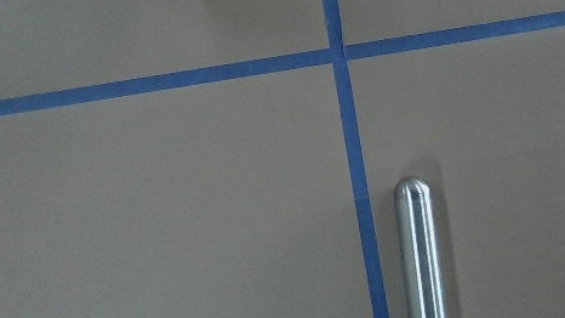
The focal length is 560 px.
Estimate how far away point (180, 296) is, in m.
0.350
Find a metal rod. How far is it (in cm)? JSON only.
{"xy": [427, 312], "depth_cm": 34.9}
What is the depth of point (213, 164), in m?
0.354
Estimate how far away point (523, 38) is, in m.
0.368
